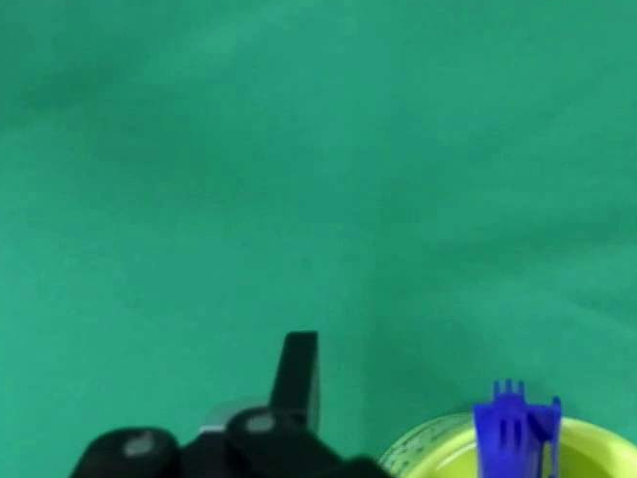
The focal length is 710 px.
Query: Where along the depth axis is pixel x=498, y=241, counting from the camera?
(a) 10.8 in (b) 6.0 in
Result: (a) 10.8 in
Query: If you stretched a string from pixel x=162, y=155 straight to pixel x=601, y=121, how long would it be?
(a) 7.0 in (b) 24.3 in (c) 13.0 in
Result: (a) 7.0 in
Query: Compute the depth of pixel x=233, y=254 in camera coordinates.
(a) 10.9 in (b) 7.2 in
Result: (a) 10.9 in
